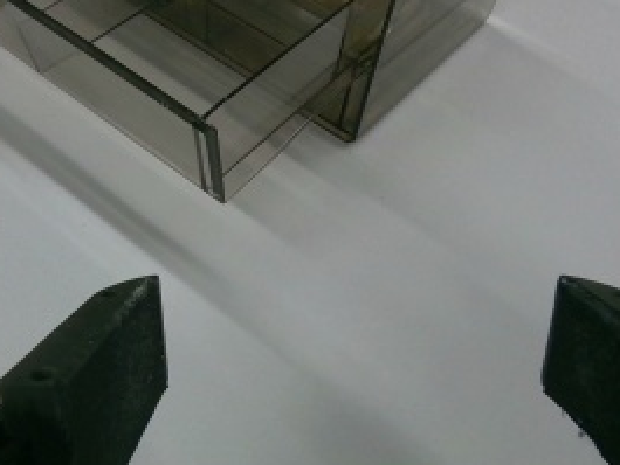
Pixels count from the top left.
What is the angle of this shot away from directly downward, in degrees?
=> 37°
